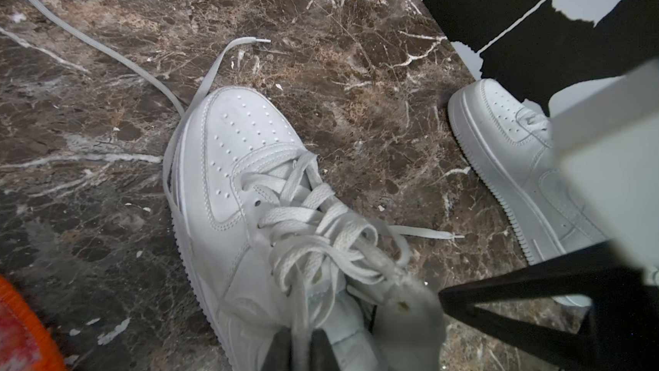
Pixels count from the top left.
(1) How far forward is the white shoe at (243, 171), measured from the fingertips along where the gripper points?
Solution: 86mm or so.
(2) What is the two-direction offset between the gripper axis and the white shoe at (243, 171)?
Solution: 32mm to the left and 28mm up should do it.
